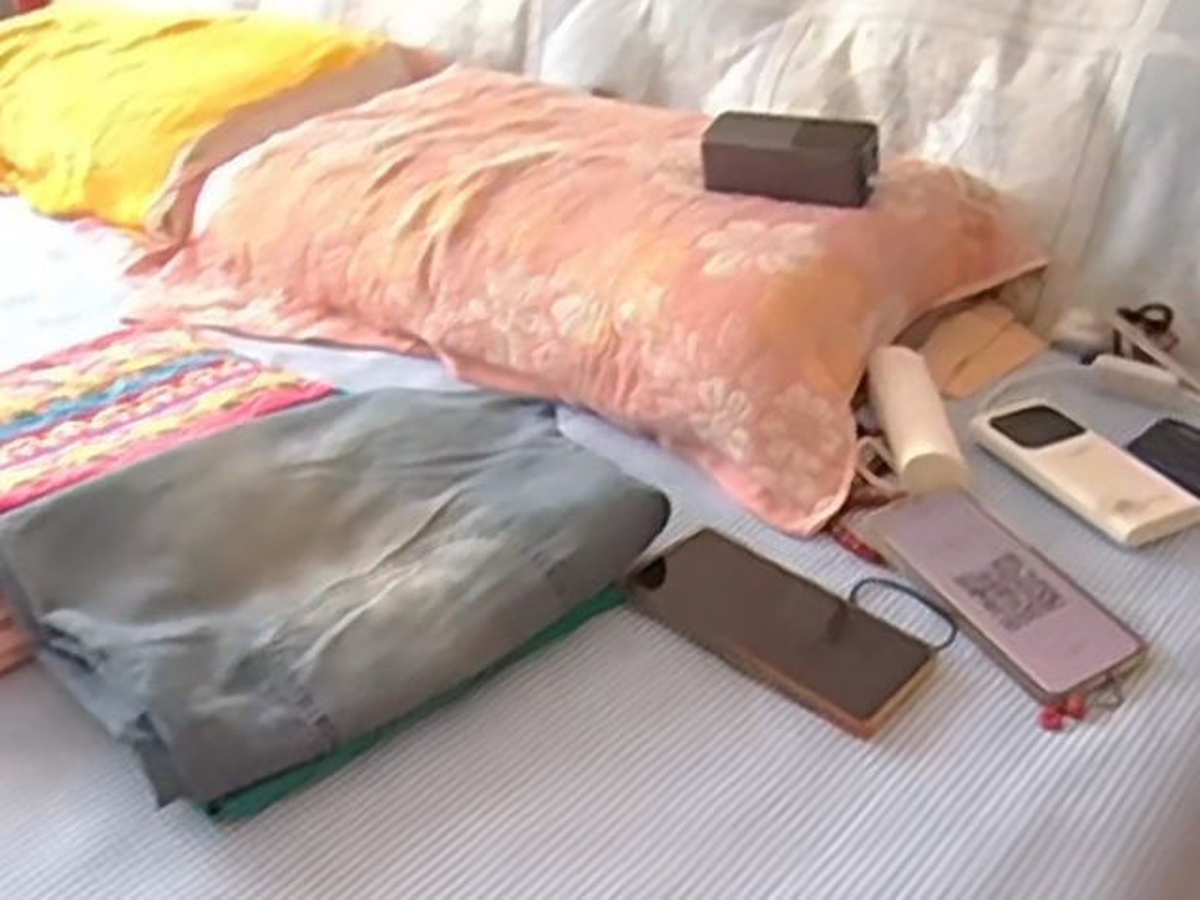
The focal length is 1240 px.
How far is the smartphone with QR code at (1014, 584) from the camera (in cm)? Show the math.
Opposite edges: (895, 500), (1103, 683)
True span ≈ 16.0 cm
Span in pixels = √((1103 - 895)² + (683 - 500)²) = 277 px
Depth = focal length × true span / span in pixels = 1240 × 16.0 / 277 = 71.6 cm
